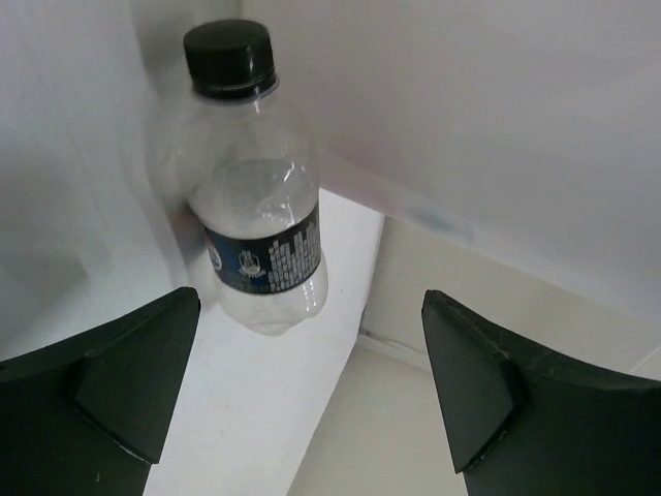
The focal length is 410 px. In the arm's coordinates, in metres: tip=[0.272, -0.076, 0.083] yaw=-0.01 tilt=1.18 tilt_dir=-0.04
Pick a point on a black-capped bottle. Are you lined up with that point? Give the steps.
Black-capped bottle: pixel (253, 207)
Going straight down, the gripper lands at: (139, 236)
Gap right in the picture: about 0.022 m
Gap up in the picture: about 0.013 m
Picture right, in the arm's axes = (cos(yaw), sin(yaw)) = (cos(-0.01), sin(-0.01)) = (1.000, -0.010)
Picture up, in the arm's axes = (-sin(yaw), cos(yaw)) = (0.010, 1.000)
Move = gap right * picture right + gap up * picture up = 0.022 * (1.000, -0.010) + 0.013 * (0.010, 1.000) = (0.022, 0.013) m
Target = tip + move = (0.272, -0.076) + (0.022, 0.013) = (0.294, -0.063) m
Distance to move = sqrt(0.022^2 + 0.013^2) = 0.026 m
Lined up (within 0.02 m)? 0.026 >= 0.02, so no
